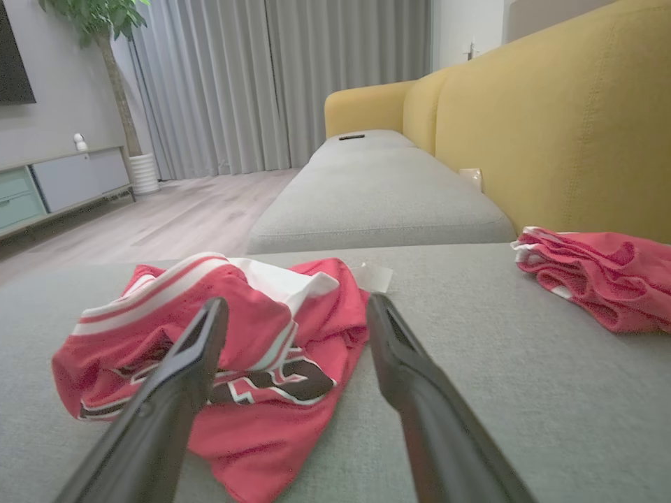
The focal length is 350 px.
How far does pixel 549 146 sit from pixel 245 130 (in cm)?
361.0

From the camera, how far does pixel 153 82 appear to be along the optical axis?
3.656 metres

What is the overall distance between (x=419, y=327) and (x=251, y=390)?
16.0cm

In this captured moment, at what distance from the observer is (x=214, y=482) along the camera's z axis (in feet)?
0.591

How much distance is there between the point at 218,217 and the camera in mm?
2168

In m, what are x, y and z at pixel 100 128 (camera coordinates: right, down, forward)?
(-2.179, -1.157, 3.017)

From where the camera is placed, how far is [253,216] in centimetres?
212.2

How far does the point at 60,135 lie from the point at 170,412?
344.8 centimetres

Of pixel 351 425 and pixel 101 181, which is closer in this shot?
pixel 351 425

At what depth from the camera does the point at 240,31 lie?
11.345ft

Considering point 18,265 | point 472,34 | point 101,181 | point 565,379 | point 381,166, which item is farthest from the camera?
point 101,181

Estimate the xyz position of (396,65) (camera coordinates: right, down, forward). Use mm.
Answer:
(570, -1778, 3512)

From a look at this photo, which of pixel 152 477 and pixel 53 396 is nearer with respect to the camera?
pixel 152 477

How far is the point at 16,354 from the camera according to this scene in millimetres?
293

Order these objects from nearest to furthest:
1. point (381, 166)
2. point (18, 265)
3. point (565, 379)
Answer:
1. point (565, 379)
2. point (381, 166)
3. point (18, 265)

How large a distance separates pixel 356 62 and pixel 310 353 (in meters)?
3.797

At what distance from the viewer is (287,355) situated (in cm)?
21.7

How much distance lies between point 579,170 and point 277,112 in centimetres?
353.3

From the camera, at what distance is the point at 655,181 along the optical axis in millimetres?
566

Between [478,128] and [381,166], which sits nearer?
[478,128]

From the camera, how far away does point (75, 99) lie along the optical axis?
2.728 metres

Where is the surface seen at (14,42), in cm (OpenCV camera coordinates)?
(-216.5, -143.3, 210.3)

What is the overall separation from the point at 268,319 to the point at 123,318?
0.083m
